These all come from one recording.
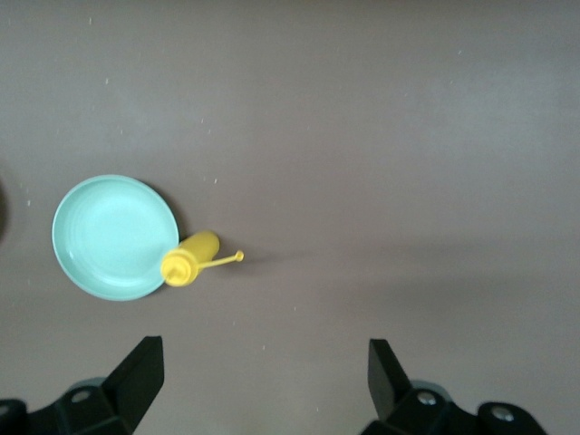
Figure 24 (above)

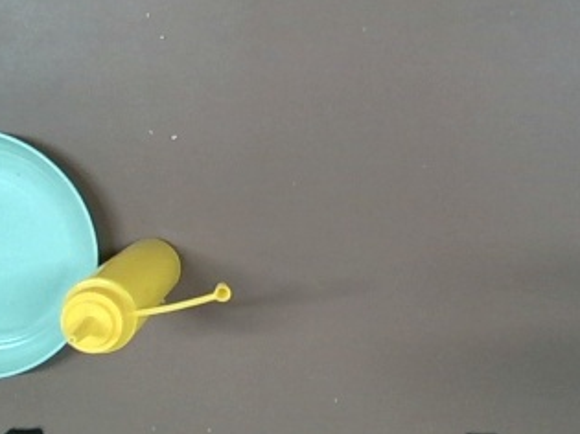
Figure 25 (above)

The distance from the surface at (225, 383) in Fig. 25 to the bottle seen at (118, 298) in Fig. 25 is 18.3 cm.
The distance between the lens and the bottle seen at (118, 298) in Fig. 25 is 43.2 cm.
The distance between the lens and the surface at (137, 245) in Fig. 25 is 54.4 cm.
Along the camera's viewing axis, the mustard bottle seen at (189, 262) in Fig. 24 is 42.8 cm out.
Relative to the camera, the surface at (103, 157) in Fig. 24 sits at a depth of 55.1 cm.
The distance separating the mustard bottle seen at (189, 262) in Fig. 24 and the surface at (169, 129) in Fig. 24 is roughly 23.5 cm.
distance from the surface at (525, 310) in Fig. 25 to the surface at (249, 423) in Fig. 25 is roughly 24.2 cm
